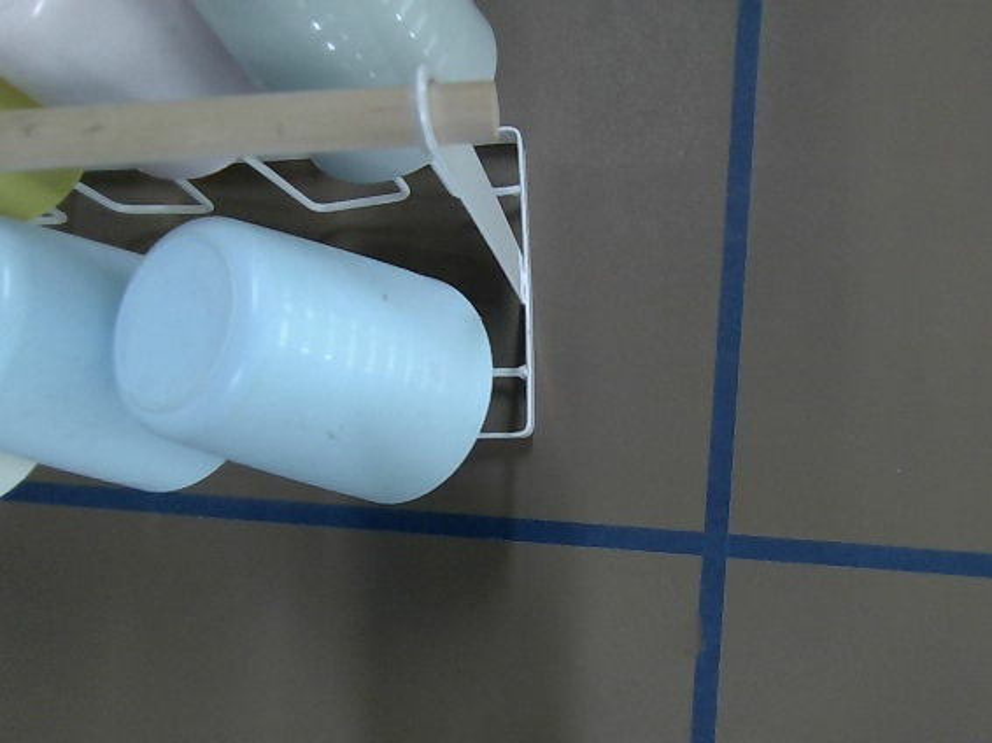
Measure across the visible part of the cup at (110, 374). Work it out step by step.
Physical span ≈ 6.7 cm
Edges: (110, 247), (110, 481)
Span in the image = 481 - 247 = 234 px
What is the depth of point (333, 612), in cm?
34.7
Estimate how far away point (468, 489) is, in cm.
34.6
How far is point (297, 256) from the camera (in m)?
0.201
